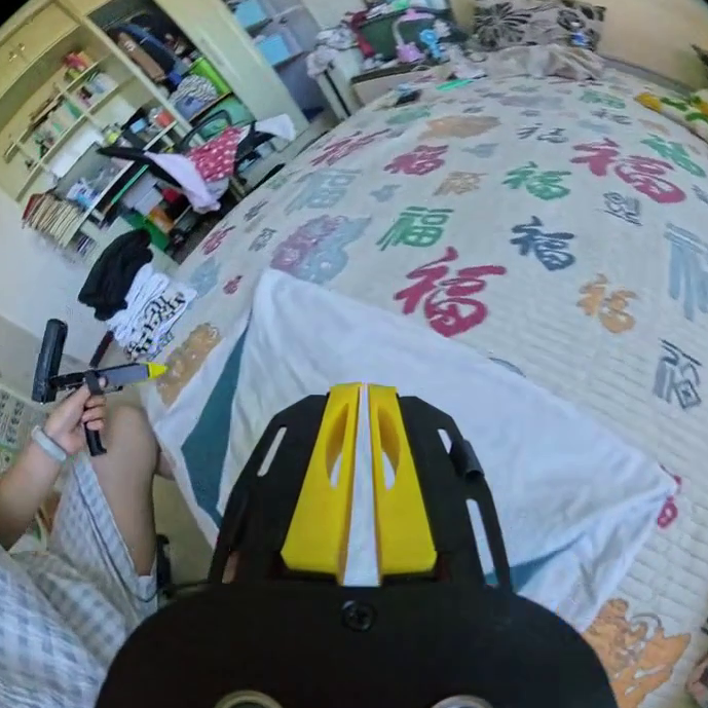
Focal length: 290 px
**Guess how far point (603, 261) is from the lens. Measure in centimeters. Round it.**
about 23 cm

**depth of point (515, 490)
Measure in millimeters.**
about 181 mm

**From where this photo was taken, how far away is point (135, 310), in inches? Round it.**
about 19 in

